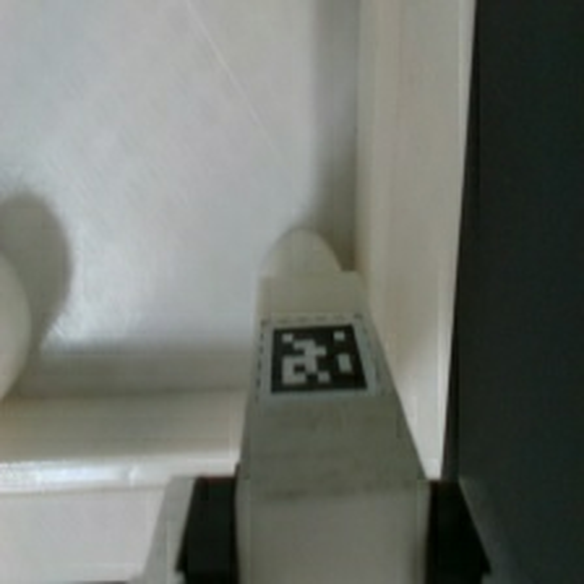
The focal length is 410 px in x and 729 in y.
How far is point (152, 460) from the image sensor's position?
13.6cm

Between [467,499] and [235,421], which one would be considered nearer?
[467,499]

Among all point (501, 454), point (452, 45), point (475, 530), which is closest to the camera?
point (475, 530)

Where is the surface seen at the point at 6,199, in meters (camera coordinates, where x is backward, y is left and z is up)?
(-0.142, 0.100, 0.017)

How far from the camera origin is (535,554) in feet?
0.605

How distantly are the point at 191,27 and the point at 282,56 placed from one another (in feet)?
0.099

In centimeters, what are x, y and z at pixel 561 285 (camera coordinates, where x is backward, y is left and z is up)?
(-16.2, -10.4, 0.0)

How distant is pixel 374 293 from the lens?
0.128m

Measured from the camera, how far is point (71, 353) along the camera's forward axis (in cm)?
15.3

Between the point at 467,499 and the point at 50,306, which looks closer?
the point at 467,499

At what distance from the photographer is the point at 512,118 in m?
0.148

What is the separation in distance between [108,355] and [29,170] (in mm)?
44

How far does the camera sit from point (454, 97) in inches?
4.62

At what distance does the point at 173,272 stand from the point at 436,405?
95mm

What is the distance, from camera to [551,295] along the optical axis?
6.38 inches

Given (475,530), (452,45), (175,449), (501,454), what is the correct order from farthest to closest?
1. (501,454)
2. (175,449)
3. (452,45)
4. (475,530)

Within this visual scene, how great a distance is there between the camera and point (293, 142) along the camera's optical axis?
5.66 inches

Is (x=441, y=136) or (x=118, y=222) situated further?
(x=118, y=222)

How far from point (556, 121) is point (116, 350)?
0.168m

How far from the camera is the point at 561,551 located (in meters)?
0.184

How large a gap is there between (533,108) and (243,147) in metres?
0.104

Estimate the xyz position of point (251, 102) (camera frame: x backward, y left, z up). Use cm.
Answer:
(-14.1, 1.5, 3.5)

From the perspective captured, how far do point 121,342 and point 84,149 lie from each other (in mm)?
41
